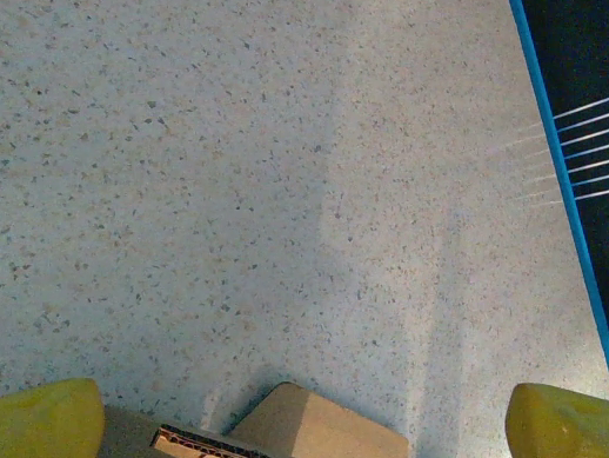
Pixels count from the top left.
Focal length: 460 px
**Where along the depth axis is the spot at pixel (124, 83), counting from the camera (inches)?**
8.5 in

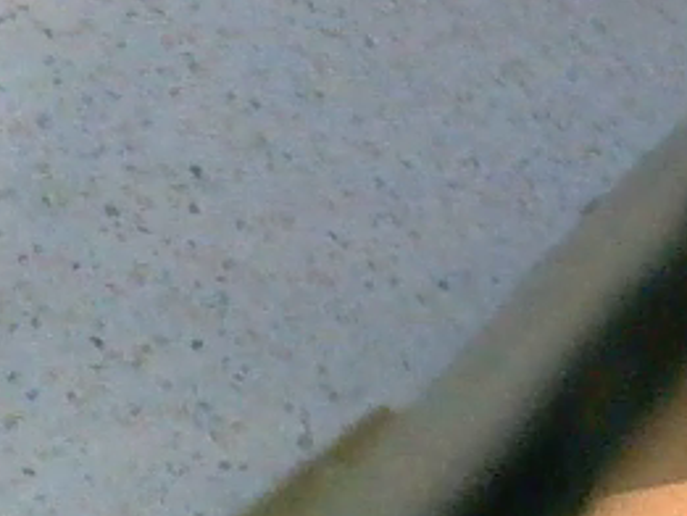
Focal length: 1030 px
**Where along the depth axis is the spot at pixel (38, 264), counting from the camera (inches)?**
11.3 in

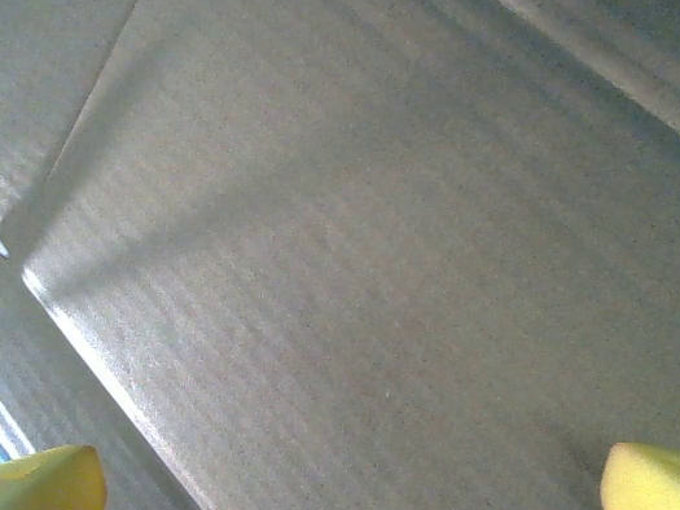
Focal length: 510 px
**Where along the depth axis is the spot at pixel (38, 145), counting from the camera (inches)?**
7.0 in

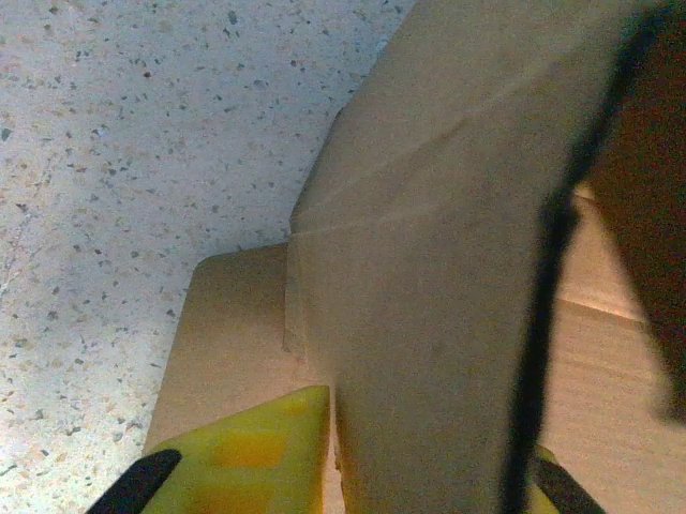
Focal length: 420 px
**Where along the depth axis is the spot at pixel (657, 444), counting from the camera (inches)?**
7.7 in

